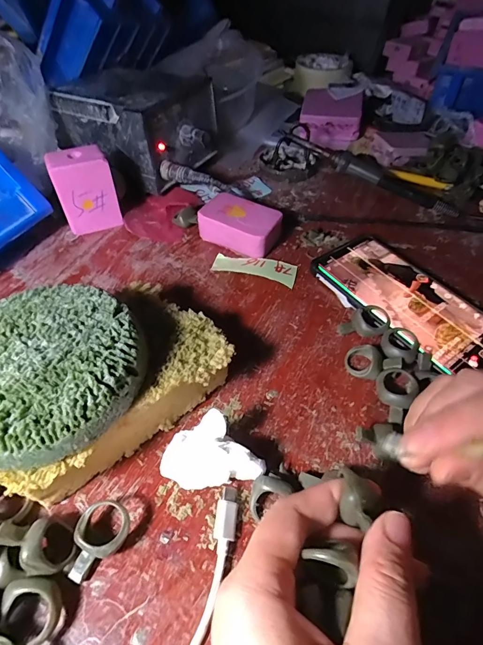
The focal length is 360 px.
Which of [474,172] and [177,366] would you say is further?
[474,172]

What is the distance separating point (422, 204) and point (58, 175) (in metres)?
0.361

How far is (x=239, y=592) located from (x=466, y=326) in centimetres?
24.8

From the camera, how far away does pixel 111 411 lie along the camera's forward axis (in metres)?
0.180

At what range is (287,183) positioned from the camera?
0.418 m

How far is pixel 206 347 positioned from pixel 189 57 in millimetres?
478

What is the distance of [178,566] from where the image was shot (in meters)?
0.184

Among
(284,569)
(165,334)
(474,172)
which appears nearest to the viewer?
(284,569)

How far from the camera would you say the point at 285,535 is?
5.67 inches

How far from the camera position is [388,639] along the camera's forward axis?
0.110m

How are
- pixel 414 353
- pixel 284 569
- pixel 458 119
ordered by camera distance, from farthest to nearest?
pixel 458 119 → pixel 414 353 → pixel 284 569

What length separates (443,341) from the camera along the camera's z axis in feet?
0.882

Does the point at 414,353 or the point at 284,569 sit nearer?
the point at 284,569

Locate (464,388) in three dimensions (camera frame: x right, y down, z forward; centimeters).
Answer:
(10.7, 3.2, 17.4)

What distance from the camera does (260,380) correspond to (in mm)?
255

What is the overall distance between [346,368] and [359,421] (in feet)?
0.132

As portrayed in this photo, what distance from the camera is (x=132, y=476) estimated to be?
0.696ft

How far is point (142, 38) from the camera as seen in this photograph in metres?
0.439

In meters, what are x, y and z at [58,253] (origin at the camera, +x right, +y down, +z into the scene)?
(-0.170, -0.064, 0.337)

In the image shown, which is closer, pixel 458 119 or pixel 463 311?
pixel 463 311

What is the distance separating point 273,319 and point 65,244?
21.3cm

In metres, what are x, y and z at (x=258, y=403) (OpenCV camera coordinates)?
(0.011, 0.054, 0.243)

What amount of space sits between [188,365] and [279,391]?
7.1 cm
